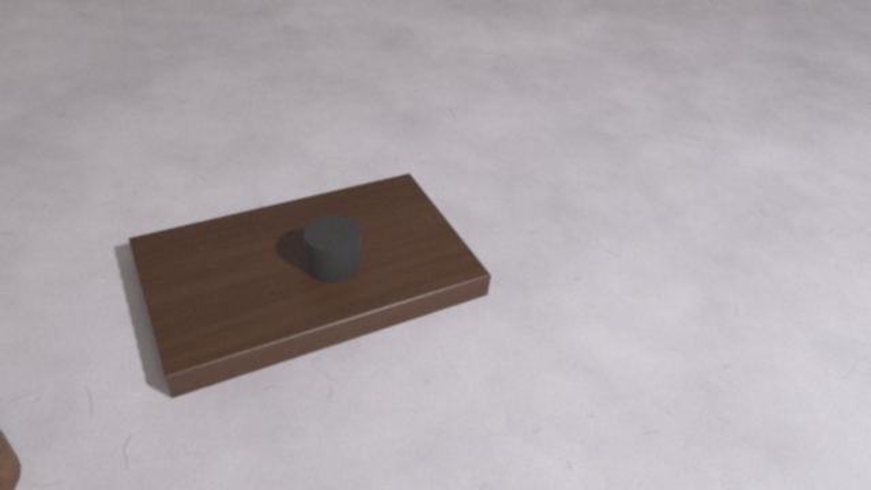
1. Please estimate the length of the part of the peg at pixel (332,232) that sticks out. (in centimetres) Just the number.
1.6
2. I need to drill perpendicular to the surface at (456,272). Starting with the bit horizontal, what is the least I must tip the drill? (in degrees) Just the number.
90
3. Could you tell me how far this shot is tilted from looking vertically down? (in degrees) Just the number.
49
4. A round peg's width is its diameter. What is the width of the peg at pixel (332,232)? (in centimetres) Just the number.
2.1
